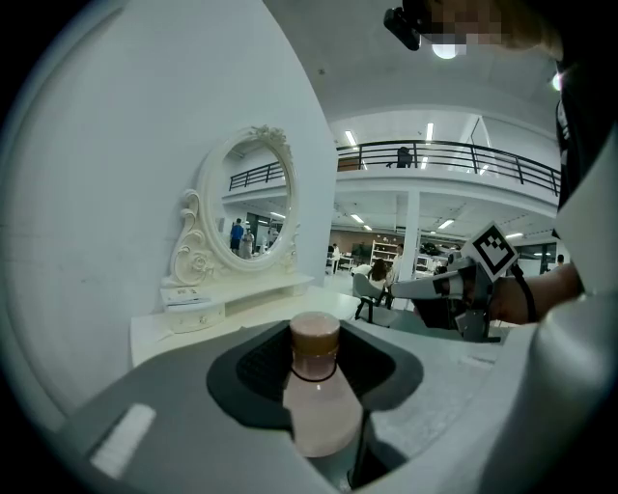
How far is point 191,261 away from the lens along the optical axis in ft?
1.311

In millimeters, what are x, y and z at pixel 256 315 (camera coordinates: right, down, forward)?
(-208, 253, 514)

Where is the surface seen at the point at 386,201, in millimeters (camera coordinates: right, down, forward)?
(1899, -1210, 3298)

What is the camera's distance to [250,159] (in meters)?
0.564

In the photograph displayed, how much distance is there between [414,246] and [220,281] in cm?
295.4

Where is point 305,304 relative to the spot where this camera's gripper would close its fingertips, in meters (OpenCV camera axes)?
(-0.032, 0.218, 0.583)

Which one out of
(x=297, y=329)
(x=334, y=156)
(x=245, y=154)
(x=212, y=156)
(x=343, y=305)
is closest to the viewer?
(x=297, y=329)

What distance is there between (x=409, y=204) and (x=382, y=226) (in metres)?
3.274

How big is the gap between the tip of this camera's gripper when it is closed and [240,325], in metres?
0.440

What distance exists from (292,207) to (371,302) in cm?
109.8

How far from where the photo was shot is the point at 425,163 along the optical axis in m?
2.388

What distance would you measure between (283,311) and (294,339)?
1.824ft

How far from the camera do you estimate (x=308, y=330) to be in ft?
0.268

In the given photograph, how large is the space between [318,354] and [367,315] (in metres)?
1.474

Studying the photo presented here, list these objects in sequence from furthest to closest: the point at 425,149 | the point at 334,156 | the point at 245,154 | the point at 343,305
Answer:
the point at 425,149, the point at 334,156, the point at 343,305, the point at 245,154

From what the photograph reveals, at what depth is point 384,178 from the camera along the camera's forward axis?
2648 millimetres

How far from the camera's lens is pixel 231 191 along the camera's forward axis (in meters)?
0.527

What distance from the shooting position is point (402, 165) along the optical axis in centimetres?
272.2

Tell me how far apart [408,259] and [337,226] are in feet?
11.715

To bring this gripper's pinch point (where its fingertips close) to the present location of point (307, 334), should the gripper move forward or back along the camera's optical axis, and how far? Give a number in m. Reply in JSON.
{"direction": "back", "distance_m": 0.032}

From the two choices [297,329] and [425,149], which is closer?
[297,329]

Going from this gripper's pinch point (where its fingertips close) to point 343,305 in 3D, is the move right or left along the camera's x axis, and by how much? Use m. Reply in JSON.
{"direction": "right", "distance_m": 0.167}

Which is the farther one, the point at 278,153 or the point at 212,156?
the point at 278,153

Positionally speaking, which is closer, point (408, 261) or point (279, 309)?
point (279, 309)

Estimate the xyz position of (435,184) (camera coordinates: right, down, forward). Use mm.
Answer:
(2360, -1233, 2132)

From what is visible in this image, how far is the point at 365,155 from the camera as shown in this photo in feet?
10.428

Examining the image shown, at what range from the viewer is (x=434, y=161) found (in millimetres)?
2412
